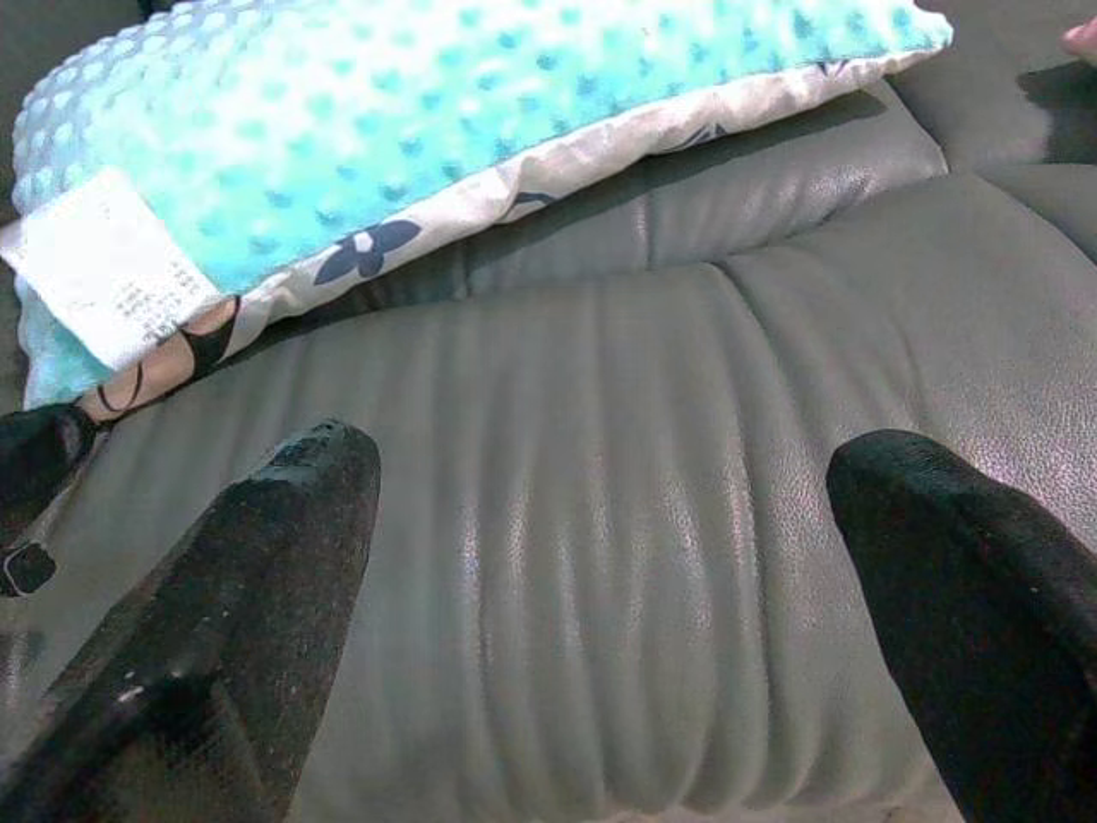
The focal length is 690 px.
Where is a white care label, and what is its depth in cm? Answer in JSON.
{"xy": [96, 256], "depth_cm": 24.8}
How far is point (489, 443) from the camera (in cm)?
25.1
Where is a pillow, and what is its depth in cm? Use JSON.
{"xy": [311, 144], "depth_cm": 26.8}
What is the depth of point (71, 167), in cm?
26.9
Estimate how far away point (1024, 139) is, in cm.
34.6
